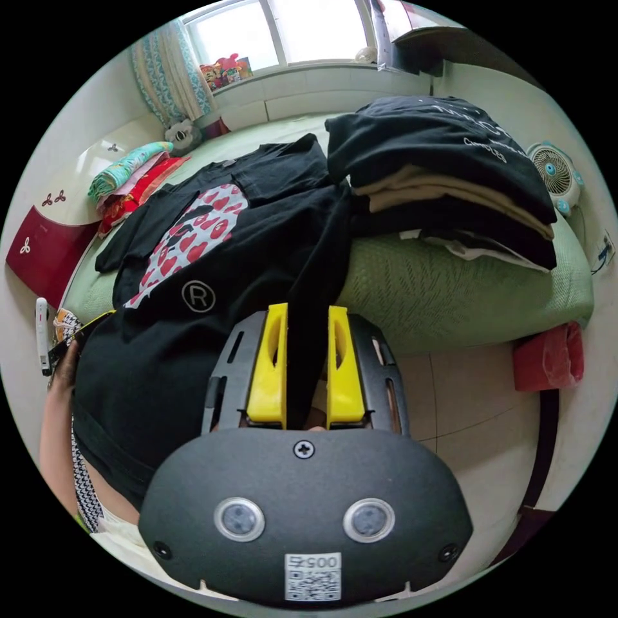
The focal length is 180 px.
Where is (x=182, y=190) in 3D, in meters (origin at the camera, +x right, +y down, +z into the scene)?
(-0.333, -0.319, 0.332)

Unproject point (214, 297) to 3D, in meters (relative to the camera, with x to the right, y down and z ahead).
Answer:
(-0.103, -0.017, 0.177)

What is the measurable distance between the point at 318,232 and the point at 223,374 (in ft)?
0.491

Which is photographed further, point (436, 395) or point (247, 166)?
point (436, 395)

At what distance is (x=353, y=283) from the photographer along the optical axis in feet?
0.545

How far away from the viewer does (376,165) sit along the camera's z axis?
10.4cm

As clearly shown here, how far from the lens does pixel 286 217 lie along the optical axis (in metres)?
0.168

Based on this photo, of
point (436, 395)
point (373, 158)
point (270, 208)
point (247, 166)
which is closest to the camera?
point (373, 158)

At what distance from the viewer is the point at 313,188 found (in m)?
0.217

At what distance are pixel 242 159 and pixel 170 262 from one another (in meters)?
0.345

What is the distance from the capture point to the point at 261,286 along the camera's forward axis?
0.530 ft

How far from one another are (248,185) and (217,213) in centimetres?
7.7

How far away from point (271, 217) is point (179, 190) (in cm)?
40.6

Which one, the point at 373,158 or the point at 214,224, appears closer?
the point at 373,158

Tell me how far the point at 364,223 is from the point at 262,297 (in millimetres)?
117

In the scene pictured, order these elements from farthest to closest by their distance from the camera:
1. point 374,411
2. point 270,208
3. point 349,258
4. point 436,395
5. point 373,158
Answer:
point 436,395 > point 270,208 > point 349,258 > point 373,158 > point 374,411

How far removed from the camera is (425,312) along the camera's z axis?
6.20 inches

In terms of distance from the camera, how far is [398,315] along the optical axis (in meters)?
0.165

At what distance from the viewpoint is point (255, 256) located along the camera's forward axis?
17.0cm

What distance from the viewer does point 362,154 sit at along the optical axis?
106 millimetres

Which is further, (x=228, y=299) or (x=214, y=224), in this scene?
(x=214, y=224)

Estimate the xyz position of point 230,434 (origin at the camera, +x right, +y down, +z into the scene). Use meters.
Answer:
(-0.026, 0.039, 0.047)
